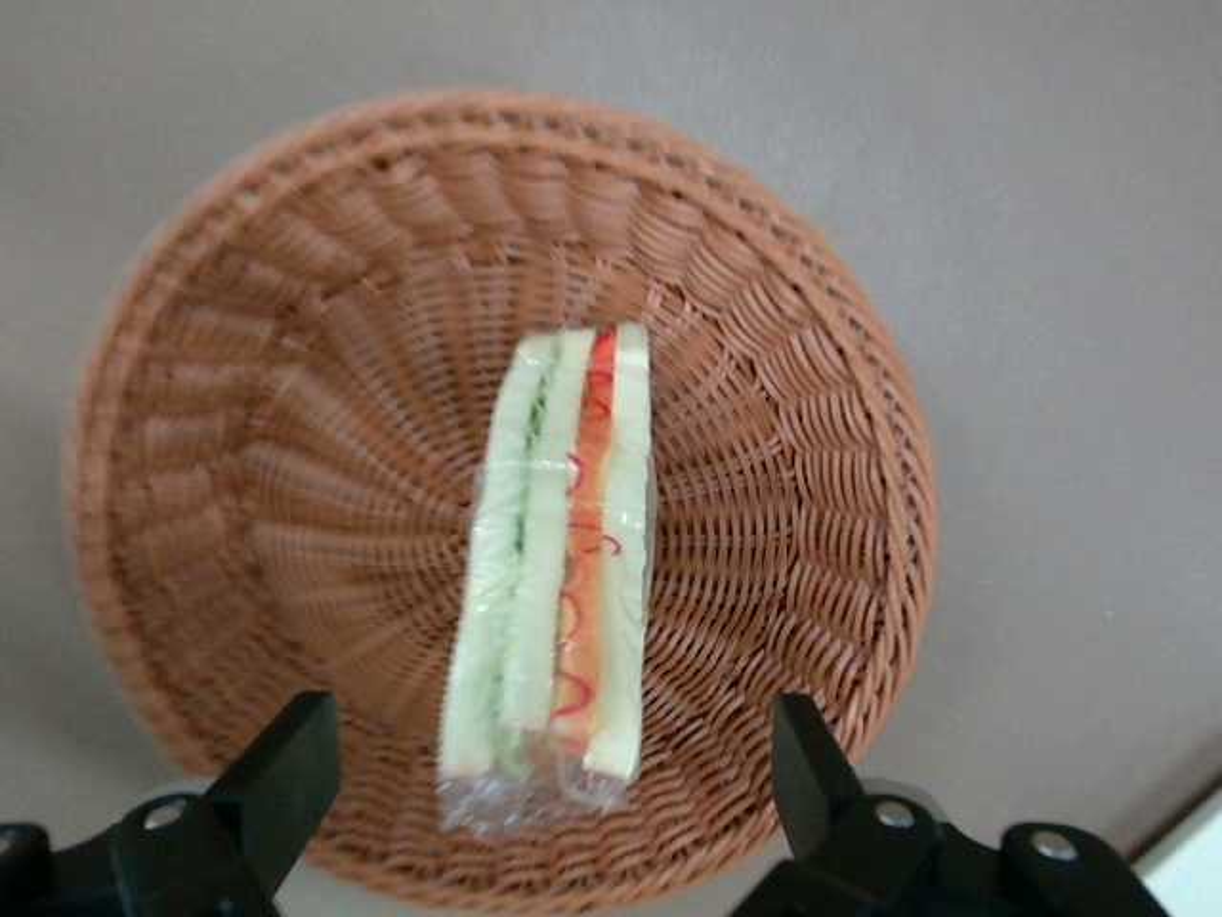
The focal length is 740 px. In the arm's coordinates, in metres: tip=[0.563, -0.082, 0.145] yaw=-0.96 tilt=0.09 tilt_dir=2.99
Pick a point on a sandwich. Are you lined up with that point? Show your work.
Sandwich: at (558, 583)
Spot straight below the gripper: (573, 653)
Error right in the picture ~ -0.005 m
Error up in the picture ~ 0.013 m
Picture right, in the arm's axes = (cos(yaw), sin(yaw)) = (cos(-0.96), sin(-0.96)) = (0.574, -0.819)
Picture up, in the arm's axes = (-sin(yaw), cos(yaw)) = (0.819, 0.574)
Move = error right * picture right + error up * picture up = -0.005 * (0.574, -0.819) + 0.013 * (0.819, 0.574) = (0.008, 0.012) m
Target = tip + move = (0.563, -0.082) + (0.008, 0.012) = (0.571, -0.070) m
Length of the move = sqrt(0.008**2 + 0.012**2) = 0.014 m
Lined up (within 0.02 m)? 0.014 < 0.02, so yes
